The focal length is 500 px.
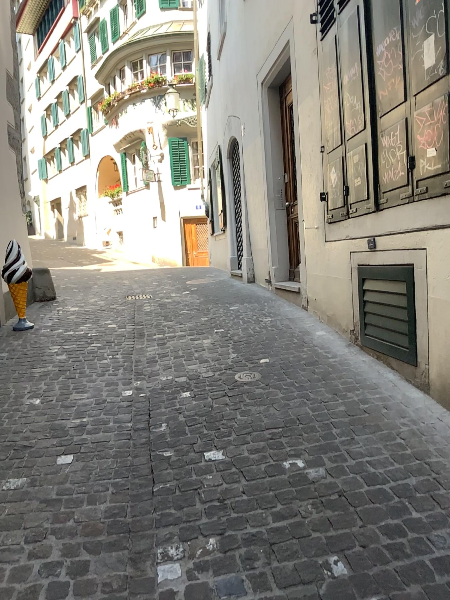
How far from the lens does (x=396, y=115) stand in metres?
3.02

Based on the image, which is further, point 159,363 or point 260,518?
point 159,363

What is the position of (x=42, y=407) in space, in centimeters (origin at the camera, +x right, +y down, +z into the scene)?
(-119, 71, 325)

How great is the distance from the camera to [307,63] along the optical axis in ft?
15.5

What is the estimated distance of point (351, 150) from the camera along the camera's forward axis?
3814 mm

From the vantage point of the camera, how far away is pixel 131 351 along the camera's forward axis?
4.36 m

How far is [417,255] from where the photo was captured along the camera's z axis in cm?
301

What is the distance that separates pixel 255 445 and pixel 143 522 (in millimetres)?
744

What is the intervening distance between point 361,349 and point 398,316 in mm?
739

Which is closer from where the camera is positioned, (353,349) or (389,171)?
(389,171)

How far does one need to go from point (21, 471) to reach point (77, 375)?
4.54 ft

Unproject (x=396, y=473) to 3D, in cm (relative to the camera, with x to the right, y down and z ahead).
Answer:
(76, 78, 224)

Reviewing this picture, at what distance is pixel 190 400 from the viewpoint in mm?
3254

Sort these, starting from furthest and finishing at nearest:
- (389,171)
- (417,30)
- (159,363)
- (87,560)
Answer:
1. (159,363)
2. (389,171)
3. (417,30)
4. (87,560)

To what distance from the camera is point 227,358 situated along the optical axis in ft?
13.1

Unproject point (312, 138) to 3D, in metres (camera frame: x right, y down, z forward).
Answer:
(0.82, -1.54, 4.81)

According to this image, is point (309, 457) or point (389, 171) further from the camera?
point (389, 171)

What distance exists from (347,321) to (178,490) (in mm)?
2457

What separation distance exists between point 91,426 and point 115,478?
0.62 meters

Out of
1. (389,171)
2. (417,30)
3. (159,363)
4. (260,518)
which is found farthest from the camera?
(159,363)

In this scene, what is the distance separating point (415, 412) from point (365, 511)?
3.15ft

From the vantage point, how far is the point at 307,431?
8.82 ft

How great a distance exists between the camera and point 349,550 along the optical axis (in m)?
1.80
